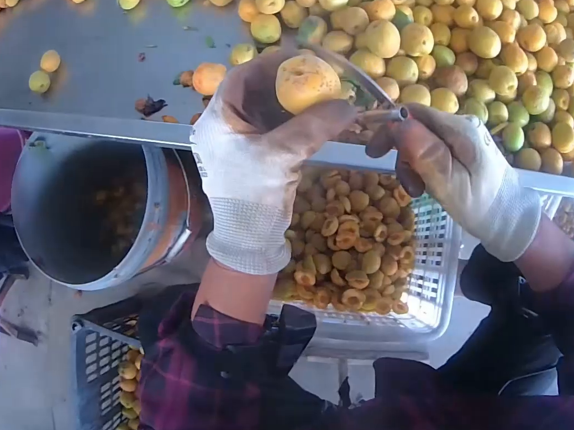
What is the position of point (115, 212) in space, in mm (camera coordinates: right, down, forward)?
(-426, 6, 769)

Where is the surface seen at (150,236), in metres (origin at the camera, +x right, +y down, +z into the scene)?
(-0.202, 0.036, 0.474)

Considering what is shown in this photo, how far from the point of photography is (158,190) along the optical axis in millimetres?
478

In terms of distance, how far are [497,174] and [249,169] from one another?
16.6 cm

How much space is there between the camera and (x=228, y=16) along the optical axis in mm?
453

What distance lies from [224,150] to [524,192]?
22.0cm

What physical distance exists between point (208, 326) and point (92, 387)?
1.940ft

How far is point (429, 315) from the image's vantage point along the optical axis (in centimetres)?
58.2

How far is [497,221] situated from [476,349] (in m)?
0.281

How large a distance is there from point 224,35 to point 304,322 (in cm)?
41.0

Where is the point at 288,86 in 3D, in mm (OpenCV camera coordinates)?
(1, -83, 209)

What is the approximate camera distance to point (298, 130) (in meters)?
0.204

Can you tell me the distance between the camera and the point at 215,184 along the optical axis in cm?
21.5

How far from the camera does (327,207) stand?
29.30 inches

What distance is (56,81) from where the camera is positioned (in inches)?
17.75

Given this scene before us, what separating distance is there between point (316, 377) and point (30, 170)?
80.6 centimetres

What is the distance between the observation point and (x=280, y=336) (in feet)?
0.873

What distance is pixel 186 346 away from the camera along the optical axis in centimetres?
24.8
